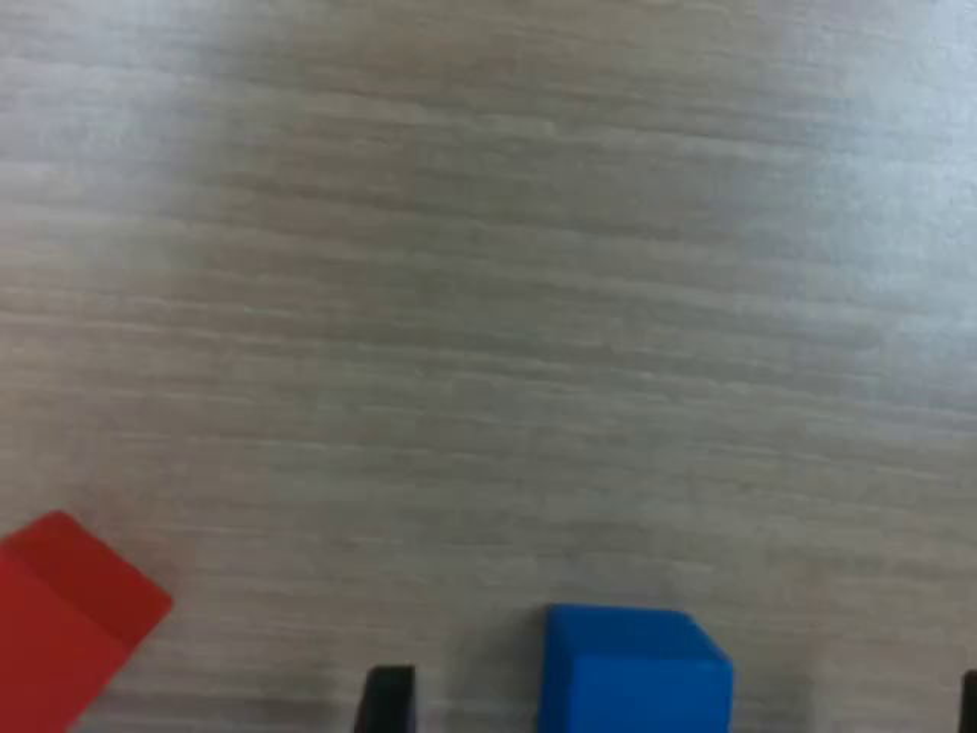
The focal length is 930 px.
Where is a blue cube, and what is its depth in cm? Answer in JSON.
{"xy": [626, 671], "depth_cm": 14.4}
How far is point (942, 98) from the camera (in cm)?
16.9
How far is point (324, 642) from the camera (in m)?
0.165
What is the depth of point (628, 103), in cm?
16.5
